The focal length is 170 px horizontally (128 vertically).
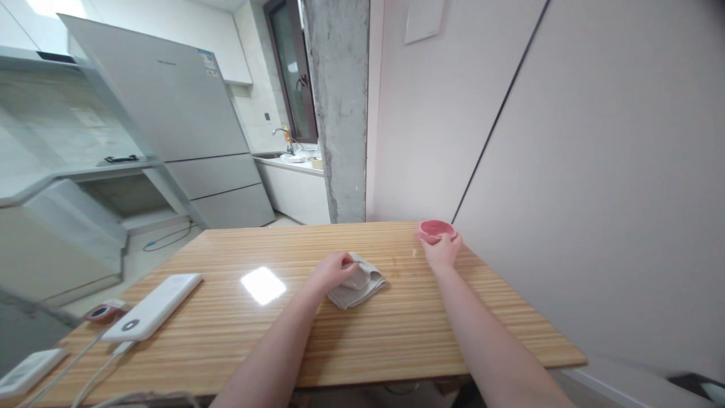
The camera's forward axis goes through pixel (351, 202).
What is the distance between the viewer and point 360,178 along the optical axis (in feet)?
2.47

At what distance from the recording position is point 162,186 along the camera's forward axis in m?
1.62

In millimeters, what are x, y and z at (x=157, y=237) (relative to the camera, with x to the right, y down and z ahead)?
(-1974, 477, 1779)

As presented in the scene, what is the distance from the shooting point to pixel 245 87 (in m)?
1.90

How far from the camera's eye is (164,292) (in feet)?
1.24

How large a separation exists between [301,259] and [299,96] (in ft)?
6.96

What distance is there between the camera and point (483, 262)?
47.0 cm

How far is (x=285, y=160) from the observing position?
4.381ft

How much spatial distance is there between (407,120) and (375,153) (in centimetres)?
18.1

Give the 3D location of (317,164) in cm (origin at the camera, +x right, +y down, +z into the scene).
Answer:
(-20.8, -30.8, 109.7)

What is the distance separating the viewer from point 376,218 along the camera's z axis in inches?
36.23

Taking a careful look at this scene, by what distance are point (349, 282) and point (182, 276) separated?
1.363 ft

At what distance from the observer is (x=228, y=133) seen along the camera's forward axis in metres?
1.25

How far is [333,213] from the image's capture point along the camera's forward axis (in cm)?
102.7

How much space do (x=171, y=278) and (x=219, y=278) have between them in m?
0.10

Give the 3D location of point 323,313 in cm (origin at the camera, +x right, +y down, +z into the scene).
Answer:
(-5.3, 28.8, 34.1)
